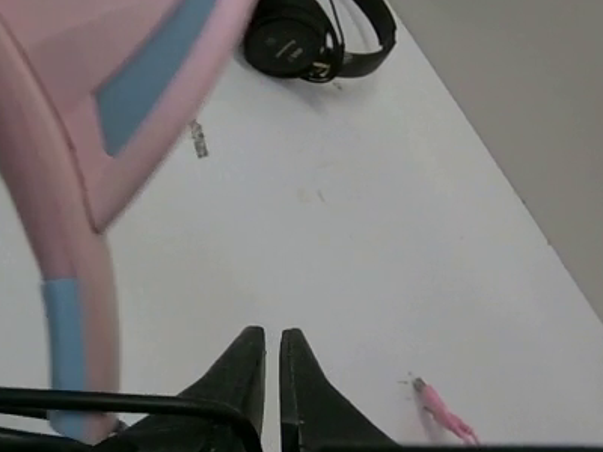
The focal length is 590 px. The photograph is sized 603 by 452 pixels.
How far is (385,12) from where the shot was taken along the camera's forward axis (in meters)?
0.564

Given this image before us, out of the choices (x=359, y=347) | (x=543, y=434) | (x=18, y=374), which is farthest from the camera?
(x=543, y=434)

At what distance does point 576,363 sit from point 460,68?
347 millimetres

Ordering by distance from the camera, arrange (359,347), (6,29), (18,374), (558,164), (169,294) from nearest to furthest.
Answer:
(6,29) < (18,374) < (169,294) < (359,347) < (558,164)

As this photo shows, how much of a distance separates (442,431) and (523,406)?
122 millimetres

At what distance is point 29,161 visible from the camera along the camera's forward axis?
0.077 metres

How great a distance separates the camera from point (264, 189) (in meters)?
0.469

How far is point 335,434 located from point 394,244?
1.516 ft

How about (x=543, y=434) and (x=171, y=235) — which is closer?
(x=171, y=235)

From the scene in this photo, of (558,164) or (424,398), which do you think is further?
(558,164)

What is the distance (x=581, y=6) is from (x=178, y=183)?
389mm

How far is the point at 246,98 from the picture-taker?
487 mm

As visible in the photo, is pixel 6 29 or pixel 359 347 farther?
pixel 359 347

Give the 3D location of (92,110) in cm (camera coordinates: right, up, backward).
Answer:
(-2.9, 1.6, -8.4)

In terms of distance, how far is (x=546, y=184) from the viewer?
65.0 centimetres

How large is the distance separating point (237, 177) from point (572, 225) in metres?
0.404

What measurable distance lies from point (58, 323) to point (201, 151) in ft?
1.231

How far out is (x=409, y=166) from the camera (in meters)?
0.580

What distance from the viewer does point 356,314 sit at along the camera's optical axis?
0.484 metres

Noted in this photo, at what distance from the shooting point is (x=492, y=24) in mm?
592

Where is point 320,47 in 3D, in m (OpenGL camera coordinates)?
(0.015, 0.141, -0.480)

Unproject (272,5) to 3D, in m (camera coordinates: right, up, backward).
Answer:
(-0.022, 0.166, -0.458)

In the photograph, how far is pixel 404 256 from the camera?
1.764ft
